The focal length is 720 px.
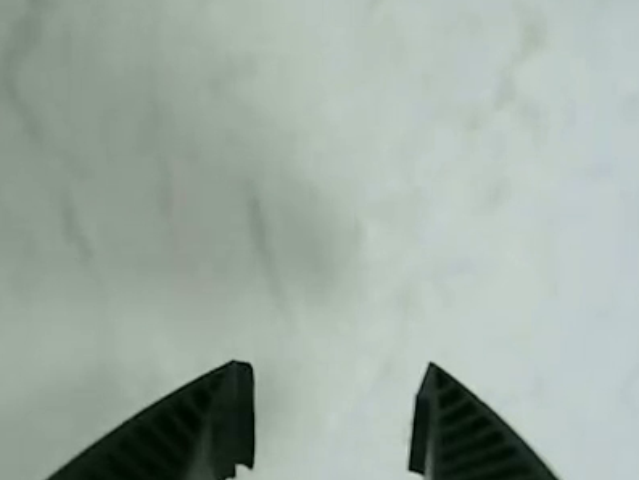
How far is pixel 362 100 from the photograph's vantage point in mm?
152

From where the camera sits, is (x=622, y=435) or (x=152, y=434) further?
(x=622, y=435)

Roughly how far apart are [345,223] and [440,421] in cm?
5.4

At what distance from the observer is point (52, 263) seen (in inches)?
5.77

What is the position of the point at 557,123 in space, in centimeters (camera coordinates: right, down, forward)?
(5.0, -2.4, 15.7)

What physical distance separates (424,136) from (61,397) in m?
0.093

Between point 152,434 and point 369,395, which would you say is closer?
point 152,434

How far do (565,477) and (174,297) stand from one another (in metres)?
0.095

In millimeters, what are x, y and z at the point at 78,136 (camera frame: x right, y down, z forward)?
(-49, -21, 146)

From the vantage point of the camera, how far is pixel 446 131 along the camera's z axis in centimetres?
15.4

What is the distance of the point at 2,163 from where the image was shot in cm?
14.5

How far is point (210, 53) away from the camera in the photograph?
148mm

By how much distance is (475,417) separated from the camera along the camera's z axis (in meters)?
0.112

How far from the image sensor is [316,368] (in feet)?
0.504

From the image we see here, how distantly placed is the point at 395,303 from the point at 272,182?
0.120 feet

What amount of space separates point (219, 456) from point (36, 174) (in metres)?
0.070

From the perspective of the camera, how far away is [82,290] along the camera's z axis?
0.148 m

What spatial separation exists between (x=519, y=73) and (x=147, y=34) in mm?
77

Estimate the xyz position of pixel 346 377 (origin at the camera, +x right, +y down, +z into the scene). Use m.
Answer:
(0.006, 0.030, 0.155)

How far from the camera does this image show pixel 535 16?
155mm
